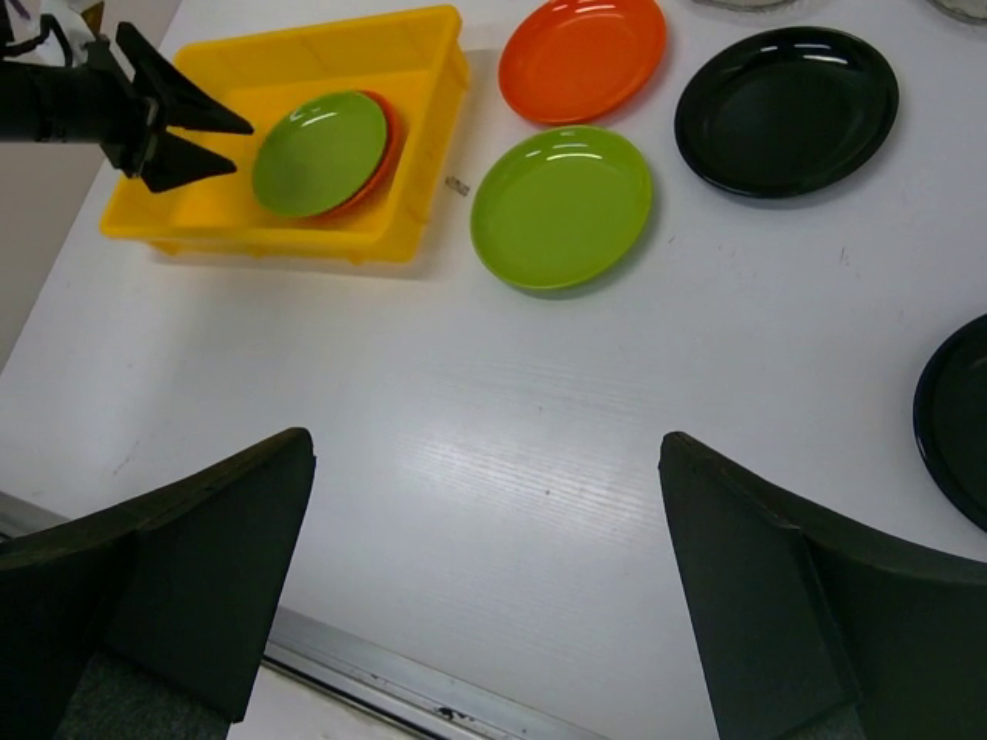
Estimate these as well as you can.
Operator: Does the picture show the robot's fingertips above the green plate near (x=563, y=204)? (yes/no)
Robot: No.
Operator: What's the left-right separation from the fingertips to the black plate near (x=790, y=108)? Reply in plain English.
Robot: Best guess: 216 millimeters to the right.
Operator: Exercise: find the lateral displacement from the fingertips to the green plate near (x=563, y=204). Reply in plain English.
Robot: 50 millimeters to the right.
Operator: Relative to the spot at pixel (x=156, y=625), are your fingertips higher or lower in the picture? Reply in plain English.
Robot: In the picture, the fingertips appear higher than the spot at pixel (x=156, y=625).
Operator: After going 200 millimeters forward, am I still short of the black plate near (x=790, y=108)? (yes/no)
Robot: yes
